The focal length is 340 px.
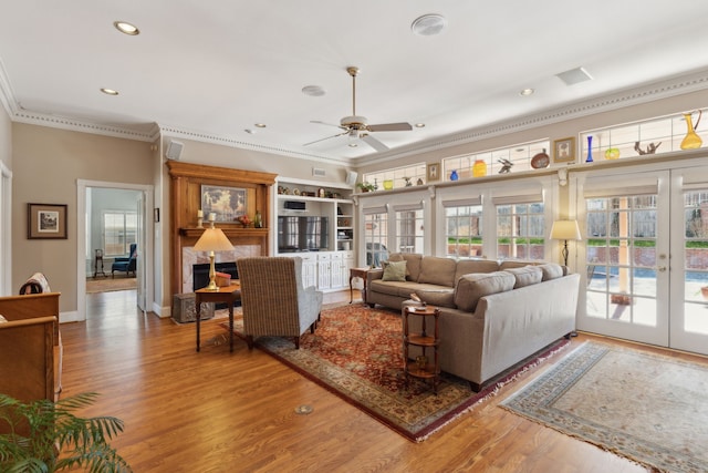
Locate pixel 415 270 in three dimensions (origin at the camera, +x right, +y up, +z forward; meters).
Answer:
(1.02, -0.57, 5.74)

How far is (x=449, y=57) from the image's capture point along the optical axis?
3.21 meters

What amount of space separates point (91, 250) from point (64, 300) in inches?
245

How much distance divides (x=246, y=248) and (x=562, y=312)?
4.79 metres

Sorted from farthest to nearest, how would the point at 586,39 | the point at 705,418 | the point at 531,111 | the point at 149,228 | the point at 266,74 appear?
the point at 149,228, the point at 531,111, the point at 266,74, the point at 586,39, the point at 705,418

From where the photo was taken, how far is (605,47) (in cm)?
302

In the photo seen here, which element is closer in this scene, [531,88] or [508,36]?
[508,36]

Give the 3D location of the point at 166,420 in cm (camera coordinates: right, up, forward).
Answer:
(-129, -127, 238)

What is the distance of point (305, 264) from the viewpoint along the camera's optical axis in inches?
269

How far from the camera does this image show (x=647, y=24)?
106 inches

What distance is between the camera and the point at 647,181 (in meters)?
3.87

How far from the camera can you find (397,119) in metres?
4.95

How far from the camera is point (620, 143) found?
13.9ft

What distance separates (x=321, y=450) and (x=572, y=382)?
2223 mm

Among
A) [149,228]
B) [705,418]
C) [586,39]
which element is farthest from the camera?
[149,228]

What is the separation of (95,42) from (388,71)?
8.60 feet

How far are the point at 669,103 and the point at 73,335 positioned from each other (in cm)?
751

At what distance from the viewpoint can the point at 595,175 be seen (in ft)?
13.9

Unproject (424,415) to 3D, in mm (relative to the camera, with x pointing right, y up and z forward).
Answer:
(488, -1245, 2395)

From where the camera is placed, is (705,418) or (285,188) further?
(285,188)

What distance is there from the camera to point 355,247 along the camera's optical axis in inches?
304

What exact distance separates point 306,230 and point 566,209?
4527mm

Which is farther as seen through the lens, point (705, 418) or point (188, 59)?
point (188, 59)
